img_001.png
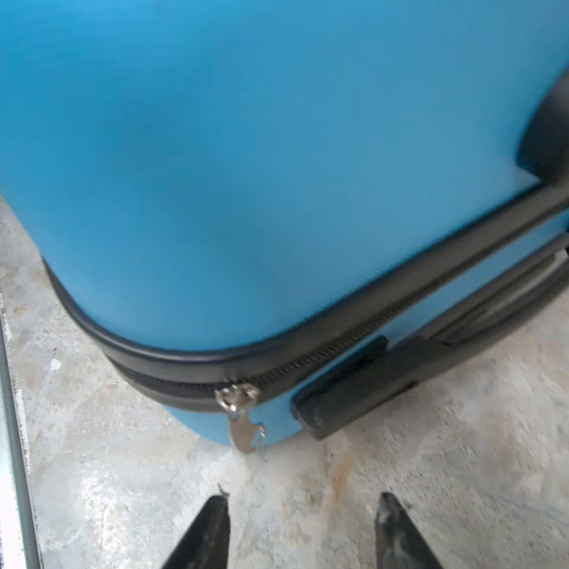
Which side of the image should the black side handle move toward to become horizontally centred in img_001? left
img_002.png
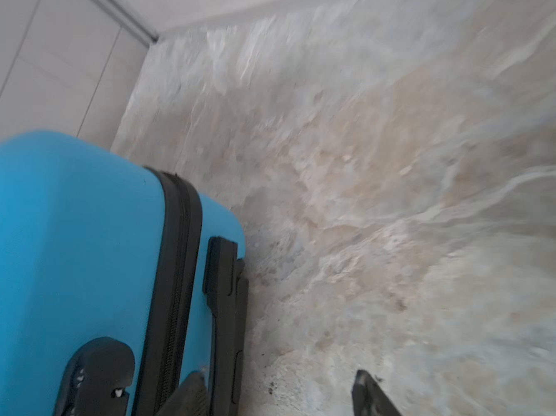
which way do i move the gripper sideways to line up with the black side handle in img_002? left
